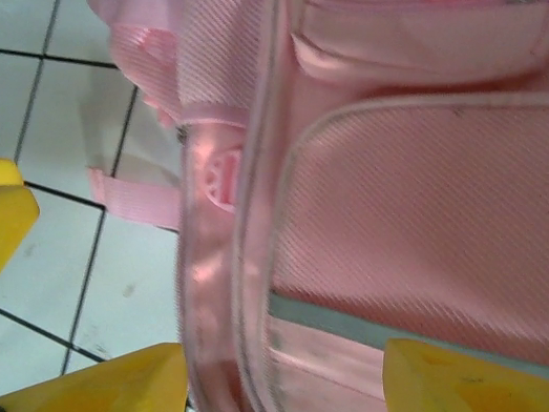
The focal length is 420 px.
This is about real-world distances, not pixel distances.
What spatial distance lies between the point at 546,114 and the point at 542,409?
12.1 centimetres

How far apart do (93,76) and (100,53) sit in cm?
1.8

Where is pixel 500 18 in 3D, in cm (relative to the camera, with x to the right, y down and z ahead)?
(9.1, -7.5, 16.6)

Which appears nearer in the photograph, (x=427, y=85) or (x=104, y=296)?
(x=427, y=85)

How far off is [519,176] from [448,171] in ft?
0.077

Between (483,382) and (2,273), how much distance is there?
35.0 cm

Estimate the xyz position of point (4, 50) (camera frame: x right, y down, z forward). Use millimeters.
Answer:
(-226, -130, 344)

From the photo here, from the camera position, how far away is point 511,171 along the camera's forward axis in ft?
0.487

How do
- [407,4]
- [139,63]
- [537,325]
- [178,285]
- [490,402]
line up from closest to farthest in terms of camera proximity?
[490,402] → [537,325] → [407,4] → [178,285] → [139,63]

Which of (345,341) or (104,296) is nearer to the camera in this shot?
(345,341)

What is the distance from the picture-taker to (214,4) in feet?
0.724

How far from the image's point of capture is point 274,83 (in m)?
0.198

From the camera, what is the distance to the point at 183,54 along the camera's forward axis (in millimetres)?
225

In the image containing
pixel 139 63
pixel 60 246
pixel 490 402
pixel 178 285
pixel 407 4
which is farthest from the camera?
pixel 60 246

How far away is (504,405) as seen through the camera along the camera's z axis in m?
0.069

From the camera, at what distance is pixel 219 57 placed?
21.8 cm

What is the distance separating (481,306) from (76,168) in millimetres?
276

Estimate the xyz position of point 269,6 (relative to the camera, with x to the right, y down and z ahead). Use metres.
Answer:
(-0.003, -0.099, 0.207)

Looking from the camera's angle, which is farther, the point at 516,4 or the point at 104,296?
the point at 104,296

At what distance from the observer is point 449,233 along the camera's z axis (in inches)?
5.95

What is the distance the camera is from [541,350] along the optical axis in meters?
0.131

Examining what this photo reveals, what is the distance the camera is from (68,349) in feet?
0.944

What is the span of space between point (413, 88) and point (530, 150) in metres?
0.054
